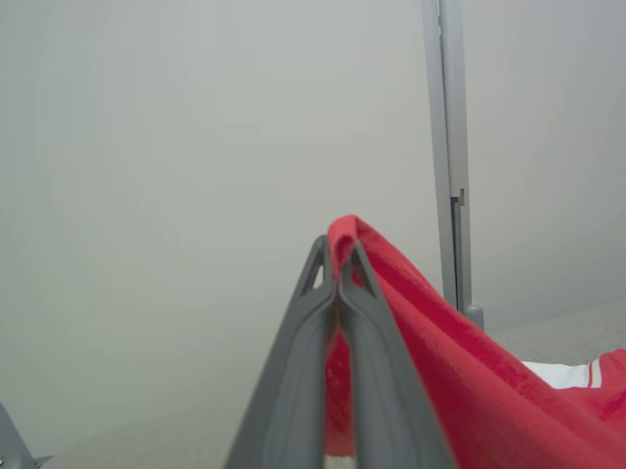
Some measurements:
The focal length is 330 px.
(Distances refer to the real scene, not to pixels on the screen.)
Straight-line distance, point (x=221, y=304) to point (x=71, y=151): 0.379 m.
From where the picture was taken, point (x=71, y=151) is about 0.595 m away.
The estimated distance from point (x=254, y=327) to point (x=34, y=419) is 0.538 m.
